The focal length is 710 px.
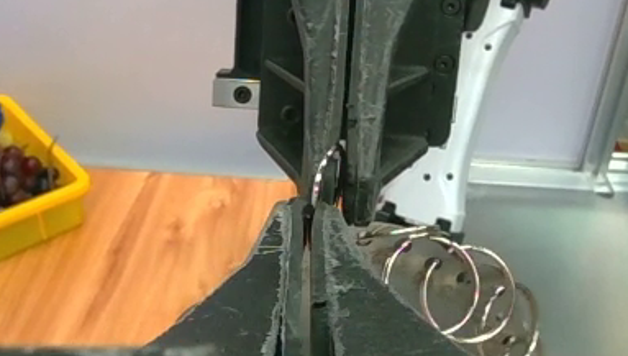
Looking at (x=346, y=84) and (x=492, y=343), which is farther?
(x=492, y=343)

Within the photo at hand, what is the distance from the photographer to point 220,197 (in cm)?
85.1

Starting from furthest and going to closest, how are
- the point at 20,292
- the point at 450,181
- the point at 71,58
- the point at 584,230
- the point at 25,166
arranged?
the point at 71,58 > the point at 584,230 > the point at 25,166 > the point at 20,292 > the point at 450,181

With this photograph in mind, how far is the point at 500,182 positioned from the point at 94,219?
1.609 feet

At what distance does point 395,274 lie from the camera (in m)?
0.59

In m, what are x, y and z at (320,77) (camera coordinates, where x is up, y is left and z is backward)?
(0.024, -0.002, -0.167)

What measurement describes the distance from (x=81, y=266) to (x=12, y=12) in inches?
13.08

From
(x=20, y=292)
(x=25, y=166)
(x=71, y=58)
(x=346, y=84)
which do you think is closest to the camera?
(x=346, y=84)

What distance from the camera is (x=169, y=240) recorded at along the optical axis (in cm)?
78.6

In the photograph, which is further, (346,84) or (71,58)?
(71,58)

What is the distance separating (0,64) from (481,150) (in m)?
0.62

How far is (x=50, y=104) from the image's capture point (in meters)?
0.92

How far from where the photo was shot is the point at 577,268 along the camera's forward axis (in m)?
0.77

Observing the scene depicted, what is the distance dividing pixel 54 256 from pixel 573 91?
626 mm

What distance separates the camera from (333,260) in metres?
0.11

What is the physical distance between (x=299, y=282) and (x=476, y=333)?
23.95 inches

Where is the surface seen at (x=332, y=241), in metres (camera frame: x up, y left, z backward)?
(-0.010, -0.003, -0.119)

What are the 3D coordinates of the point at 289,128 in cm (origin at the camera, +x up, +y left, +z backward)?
(1.5, 0.7, -21.1)

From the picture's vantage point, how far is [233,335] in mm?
83

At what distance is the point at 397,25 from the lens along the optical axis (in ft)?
0.57

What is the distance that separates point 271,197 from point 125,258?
7.36 inches

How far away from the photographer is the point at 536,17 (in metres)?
0.80

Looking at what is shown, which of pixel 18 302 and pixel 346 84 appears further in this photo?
pixel 18 302
